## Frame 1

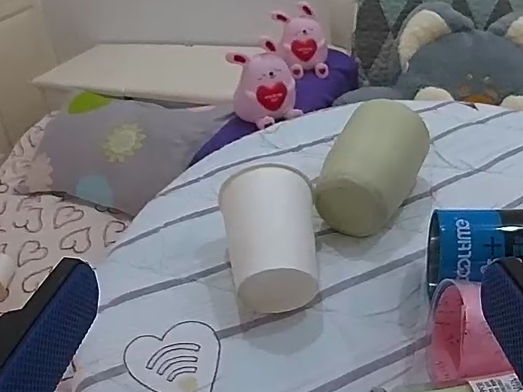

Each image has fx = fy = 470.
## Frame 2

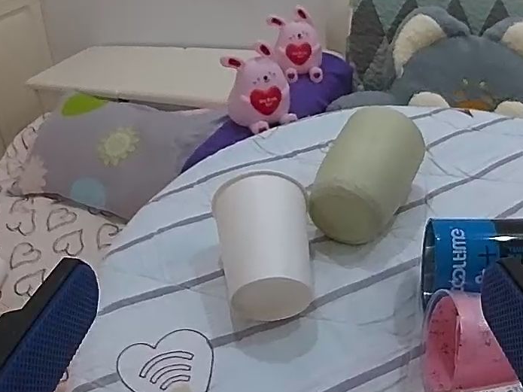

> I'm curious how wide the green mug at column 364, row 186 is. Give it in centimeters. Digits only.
7.5
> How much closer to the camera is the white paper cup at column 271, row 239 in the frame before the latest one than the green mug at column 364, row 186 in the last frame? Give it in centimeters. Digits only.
4.6
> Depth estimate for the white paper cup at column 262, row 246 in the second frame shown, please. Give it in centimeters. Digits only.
28.7
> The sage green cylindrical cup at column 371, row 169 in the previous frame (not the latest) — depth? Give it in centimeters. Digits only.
34.3
